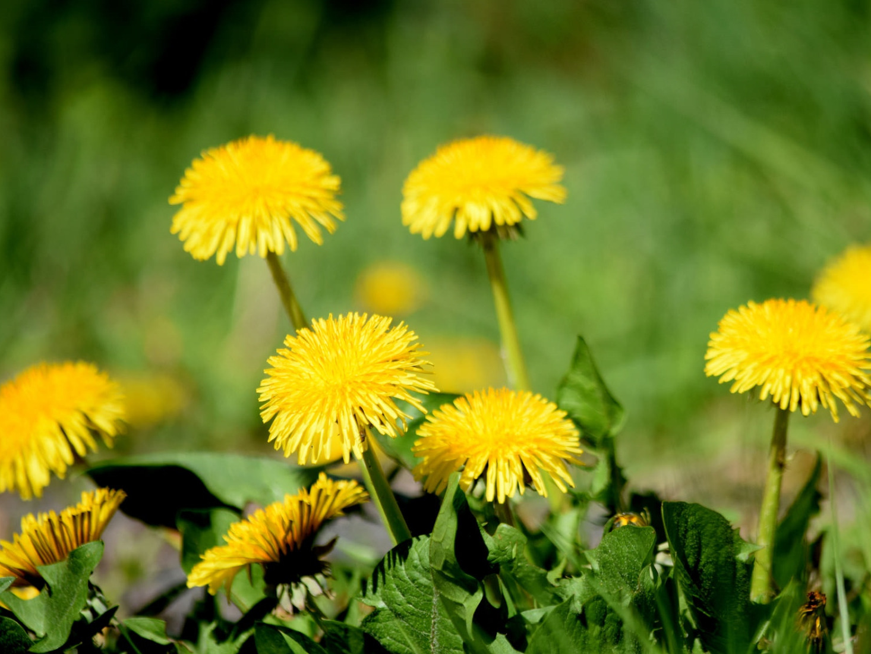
what is distance of the yellow dandelion flower near (278, 538) to the camera
(Unit: millimetres) A rough figure will do. Just the number. -> 215
The green leaf near (196, 483) closer than 120 mm to the lens? -> no
Taking depth into account, what's the distance between the yellow dandelion flower near (278, 538) and the green leaf near (196, 483)? (Unit: millimetres) A rough figure will do. Just the number. -> 51
Please tell me the depth of the point at (716, 576) as seen from the camera. (Unit: millimetres) A rough figure will do. Just the number. -> 216
From where this photo was taken, how far away is the point at (539, 421)? (Unit: millimetres) A rough figure will do. Just the number. -> 215
what is distance of the point at (299, 580) to the camera
(Unit: millimetres) A rough figure will do. Just the number. -> 218
How far does the point at (3, 435) lie from the point of view of this shot? (Unit: millimetres) A rough figure will do. Just the number. -> 240
